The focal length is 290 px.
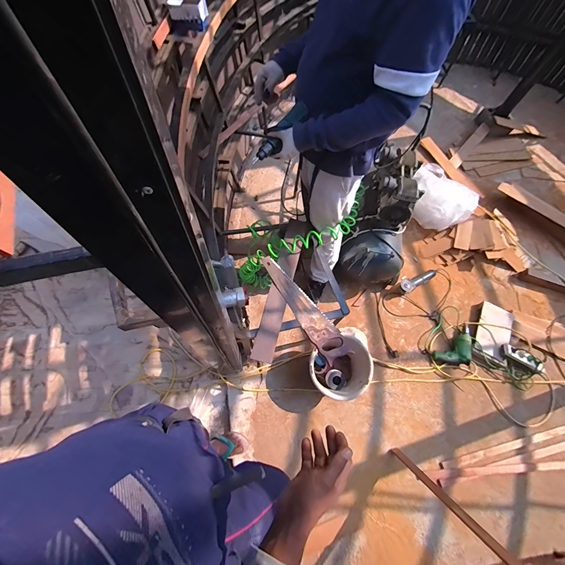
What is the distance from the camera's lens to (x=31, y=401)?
1.28m

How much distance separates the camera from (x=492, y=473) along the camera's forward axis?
4.102 feet

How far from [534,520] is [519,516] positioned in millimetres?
49

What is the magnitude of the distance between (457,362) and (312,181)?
1.14 meters

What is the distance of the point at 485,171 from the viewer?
1.97 meters

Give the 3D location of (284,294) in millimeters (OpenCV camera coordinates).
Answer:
(7, 43, 1068)

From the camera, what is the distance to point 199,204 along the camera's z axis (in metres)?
1.05

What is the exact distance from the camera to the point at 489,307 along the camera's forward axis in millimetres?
1516

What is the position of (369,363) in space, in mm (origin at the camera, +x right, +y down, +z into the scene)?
(375, 346, 1237)

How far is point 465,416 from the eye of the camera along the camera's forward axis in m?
1.38

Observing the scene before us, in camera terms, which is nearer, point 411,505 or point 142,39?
point 142,39

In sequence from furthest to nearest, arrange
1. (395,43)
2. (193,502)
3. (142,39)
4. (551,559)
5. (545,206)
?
(545,206) > (551,559) > (142,39) > (395,43) > (193,502)

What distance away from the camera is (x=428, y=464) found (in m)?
1.29

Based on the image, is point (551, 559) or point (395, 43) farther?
point (551, 559)

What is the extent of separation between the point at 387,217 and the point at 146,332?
124.1cm

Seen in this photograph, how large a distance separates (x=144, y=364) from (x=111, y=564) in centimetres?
132.2

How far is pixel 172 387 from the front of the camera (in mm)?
1356

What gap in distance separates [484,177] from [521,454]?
5.372 ft

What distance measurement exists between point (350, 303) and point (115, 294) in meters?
1.18

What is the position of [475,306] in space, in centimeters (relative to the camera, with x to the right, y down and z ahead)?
(105.4, 13.2, 157.6)

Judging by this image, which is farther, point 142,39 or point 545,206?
point 545,206

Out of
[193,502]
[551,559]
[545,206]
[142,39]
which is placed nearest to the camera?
[193,502]

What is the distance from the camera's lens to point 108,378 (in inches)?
52.68
